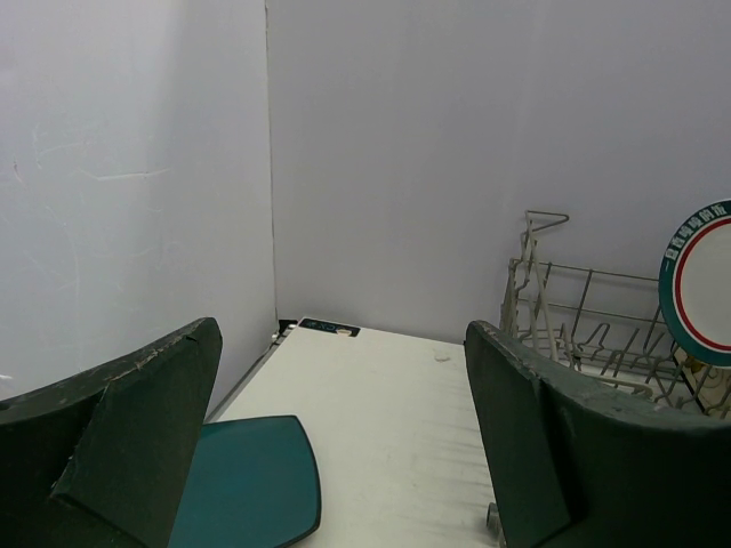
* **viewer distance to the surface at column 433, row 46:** 62 centimetres
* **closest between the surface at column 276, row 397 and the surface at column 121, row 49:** The surface at column 121, row 49
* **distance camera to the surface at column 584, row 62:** 58 centimetres
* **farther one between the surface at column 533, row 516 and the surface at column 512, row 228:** The surface at column 512, row 228
